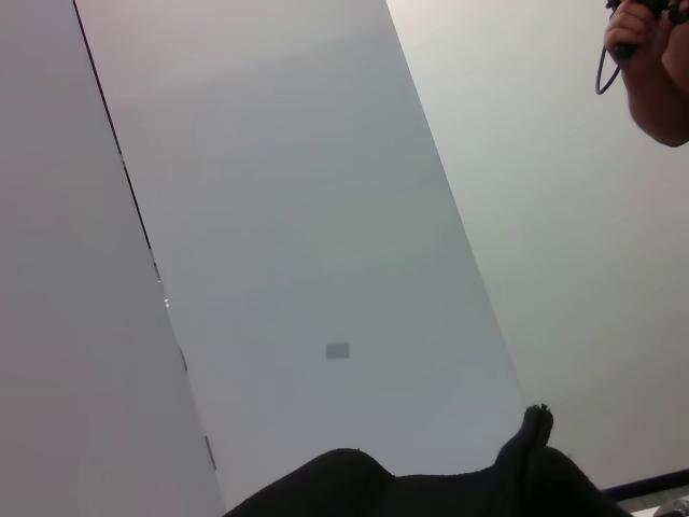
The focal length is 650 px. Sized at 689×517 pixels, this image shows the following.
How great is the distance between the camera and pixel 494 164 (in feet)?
4.755

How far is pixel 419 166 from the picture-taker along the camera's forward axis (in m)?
0.865

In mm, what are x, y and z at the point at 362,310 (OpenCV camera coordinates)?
(33, 65, 866)

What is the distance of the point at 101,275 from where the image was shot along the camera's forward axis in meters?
0.796

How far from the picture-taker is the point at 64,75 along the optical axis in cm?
85.9

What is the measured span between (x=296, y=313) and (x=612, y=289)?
82.8cm

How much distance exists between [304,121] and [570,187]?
2.507 ft

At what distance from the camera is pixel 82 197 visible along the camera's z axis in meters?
0.809

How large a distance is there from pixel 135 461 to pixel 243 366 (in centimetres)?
19.1

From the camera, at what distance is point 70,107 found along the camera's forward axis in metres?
0.850

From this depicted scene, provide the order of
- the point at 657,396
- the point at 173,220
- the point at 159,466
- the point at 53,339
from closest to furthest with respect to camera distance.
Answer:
the point at 53,339 → the point at 159,466 → the point at 173,220 → the point at 657,396

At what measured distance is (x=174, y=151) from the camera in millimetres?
915

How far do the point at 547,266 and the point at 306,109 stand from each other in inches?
30.07

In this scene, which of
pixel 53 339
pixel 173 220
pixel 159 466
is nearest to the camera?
pixel 53 339

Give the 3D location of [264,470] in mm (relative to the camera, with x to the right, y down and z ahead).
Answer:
(-97, 277, 875)

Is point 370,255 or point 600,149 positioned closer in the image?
point 370,255

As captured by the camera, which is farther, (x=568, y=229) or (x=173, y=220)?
(x=568, y=229)

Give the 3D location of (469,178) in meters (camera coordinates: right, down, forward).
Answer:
(0.294, -0.185, 1.461)

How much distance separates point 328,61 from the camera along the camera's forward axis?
2.921 feet

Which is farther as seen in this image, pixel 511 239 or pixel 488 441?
pixel 511 239

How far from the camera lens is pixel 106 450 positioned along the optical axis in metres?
0.709

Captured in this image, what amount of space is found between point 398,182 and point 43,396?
49.0 centimetres

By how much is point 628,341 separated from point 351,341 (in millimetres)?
803
